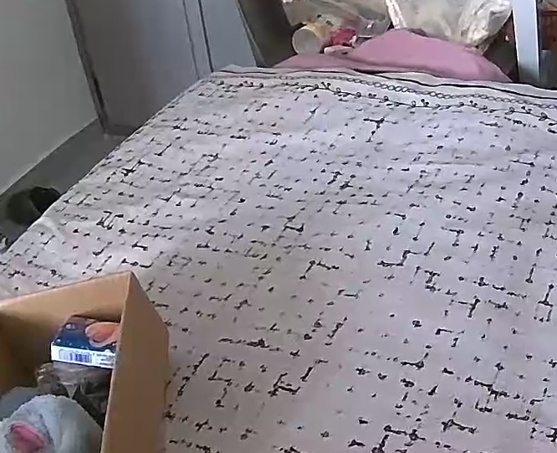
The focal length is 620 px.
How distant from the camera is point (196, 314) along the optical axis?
1.894 feet

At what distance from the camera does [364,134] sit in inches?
31.33

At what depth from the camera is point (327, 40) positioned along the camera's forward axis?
1166mm

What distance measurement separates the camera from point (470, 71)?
0.945 m

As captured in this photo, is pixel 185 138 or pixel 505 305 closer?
pixel 505 305

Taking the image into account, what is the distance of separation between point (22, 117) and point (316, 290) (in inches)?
59.53

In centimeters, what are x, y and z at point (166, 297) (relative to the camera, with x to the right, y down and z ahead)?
(-11.0, 6.8, 60.6)

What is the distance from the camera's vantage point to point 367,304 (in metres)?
0.535

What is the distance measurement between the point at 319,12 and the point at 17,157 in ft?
3.528

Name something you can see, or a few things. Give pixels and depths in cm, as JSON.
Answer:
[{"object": "packet", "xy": [87, 340], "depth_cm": 47.5}, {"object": "plush", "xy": [49, 436], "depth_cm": 40.6}]

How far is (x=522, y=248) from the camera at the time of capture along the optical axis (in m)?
0.555

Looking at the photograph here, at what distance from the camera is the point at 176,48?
175.3 cm

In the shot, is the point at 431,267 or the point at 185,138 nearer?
the point at 431,267

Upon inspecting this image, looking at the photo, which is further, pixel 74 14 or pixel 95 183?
pixel 74 14

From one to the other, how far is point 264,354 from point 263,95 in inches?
20.33

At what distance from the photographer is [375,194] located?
2.206 ft

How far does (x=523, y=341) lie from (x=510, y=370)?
0.035m

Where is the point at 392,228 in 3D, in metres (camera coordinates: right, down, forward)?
(0.113, 0.001, 0.615)
